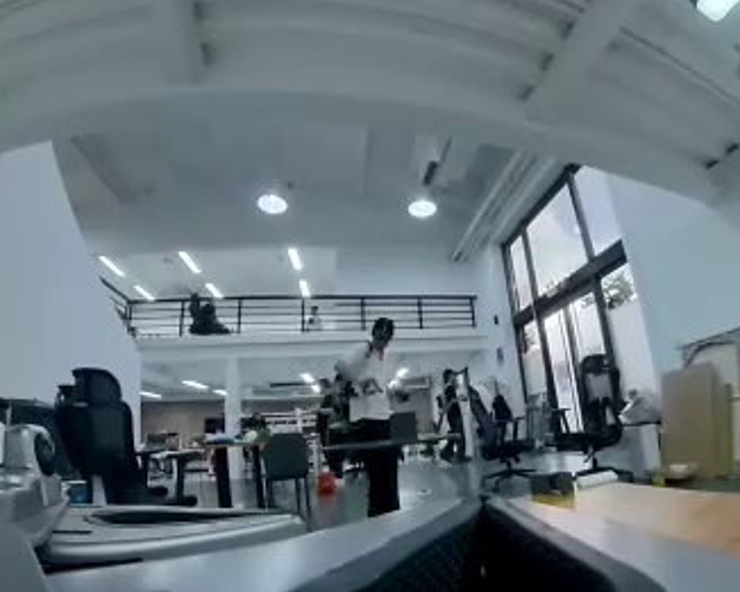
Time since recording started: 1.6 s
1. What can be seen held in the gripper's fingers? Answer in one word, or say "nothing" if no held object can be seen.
Nothing
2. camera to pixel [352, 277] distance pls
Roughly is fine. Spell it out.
Seven hundred twenty centimetres
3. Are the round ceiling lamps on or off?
They are on
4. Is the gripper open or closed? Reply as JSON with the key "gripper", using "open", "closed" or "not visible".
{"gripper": "not visible"}
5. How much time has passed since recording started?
1.6 seconds
